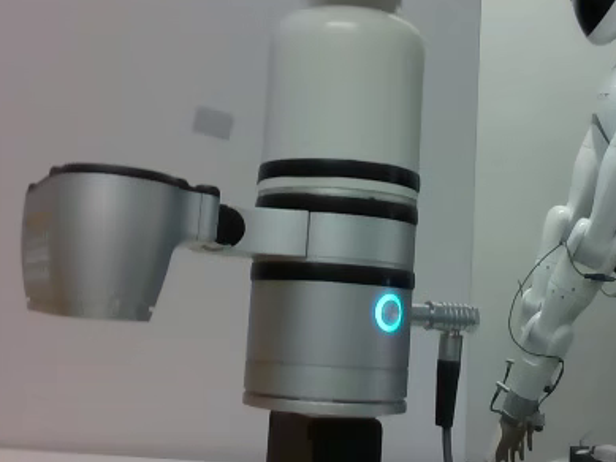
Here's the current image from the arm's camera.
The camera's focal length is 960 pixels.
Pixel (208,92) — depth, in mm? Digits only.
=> 754
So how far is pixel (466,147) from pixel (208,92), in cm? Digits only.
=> 20.4
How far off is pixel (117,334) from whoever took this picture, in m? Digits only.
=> 0.780
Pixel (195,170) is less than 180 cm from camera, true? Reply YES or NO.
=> YES
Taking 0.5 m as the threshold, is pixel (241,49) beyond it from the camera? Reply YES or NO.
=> YES
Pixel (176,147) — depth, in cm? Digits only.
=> 76.1
